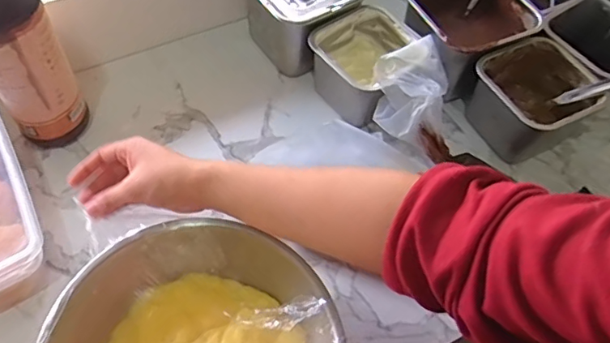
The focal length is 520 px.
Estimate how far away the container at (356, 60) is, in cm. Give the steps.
Endpoints: (381, 9), (327, 105)
Physical span ≈ 13.9 cm
Span in pixels = √((381 − 327)² + (105 − 9)²) = 110 px
Distance = focal length × physical span ÷ span in pixels = 520 × 13.9 ÷ 110 = 65.7 cm
